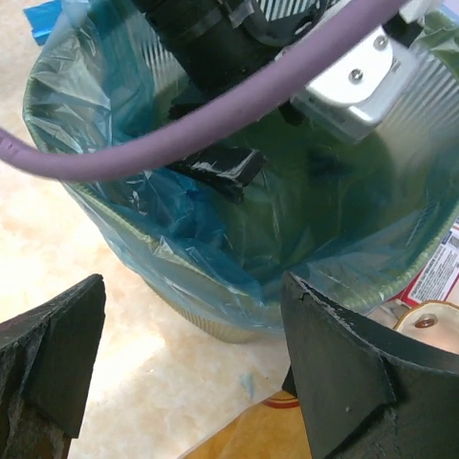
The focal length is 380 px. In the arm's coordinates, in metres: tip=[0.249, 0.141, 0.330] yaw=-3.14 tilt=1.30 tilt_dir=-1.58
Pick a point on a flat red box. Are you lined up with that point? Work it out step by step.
Flat red box: pixel (449, 251)
Going straight down, the gripper lands at: (184, 363)
Offset right in the picture ≈ 0.320 m
Offset up in the picture ≈ 0.123 m
Picture right, in the arm's axes = (cos(yaw), sin(yaw)) = (cos(-3.14), sin(-3.14)) = (-1.000, -0.002)
Picture up, in the arm's axes = (-sin(yaw), cos(yaw)) = (0.002, -1.000)
Move = offset right × picture right + offset up × picture up = 0.320 × (-1.000, -0.002) + 0.123 × (0.002, -1.000) = (-0.320, -0.124) m
Goal = tip + move = (0.249, 0.141) + (-0.320, -0.124) = (-0.071, 0.017) m
Length of the move = √((-0.320)² + (-0.124)²) = 0.343 m
Lined up (within 0.02 m)? 0.343 ≥ 0.02, so no
